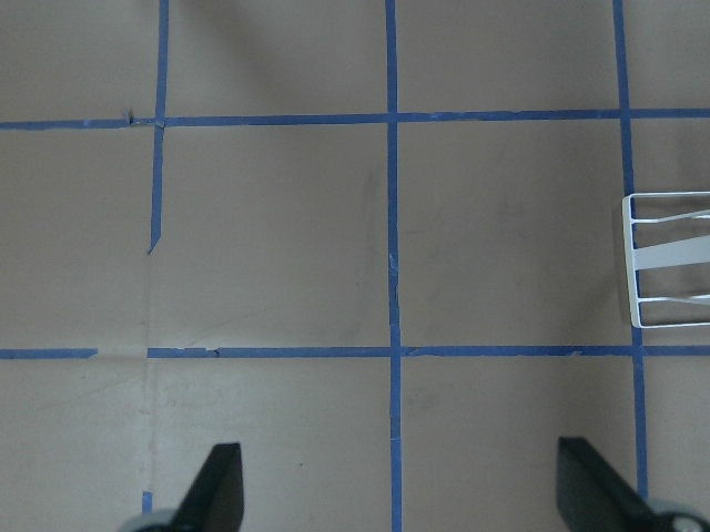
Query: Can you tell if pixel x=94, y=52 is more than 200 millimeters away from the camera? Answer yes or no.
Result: Yes.
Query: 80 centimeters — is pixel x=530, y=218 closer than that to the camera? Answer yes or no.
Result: Yes.
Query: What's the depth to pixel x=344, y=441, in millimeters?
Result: About 508 millimeters.
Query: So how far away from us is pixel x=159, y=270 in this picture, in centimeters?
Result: About 52.7 centimeters.
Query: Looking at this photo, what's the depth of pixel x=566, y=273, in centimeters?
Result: About 51.4 centimeters.
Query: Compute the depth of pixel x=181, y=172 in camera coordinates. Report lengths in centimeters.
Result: About 53.4 centimeters.
